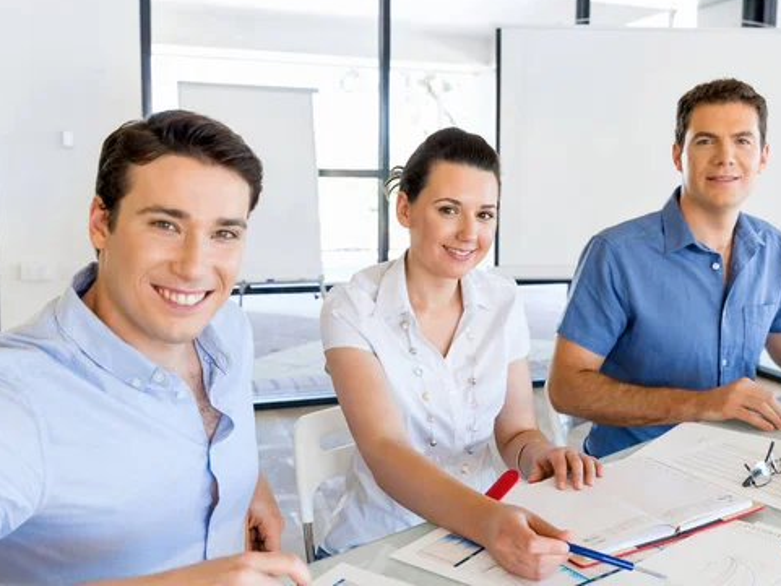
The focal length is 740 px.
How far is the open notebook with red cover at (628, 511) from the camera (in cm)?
106.8
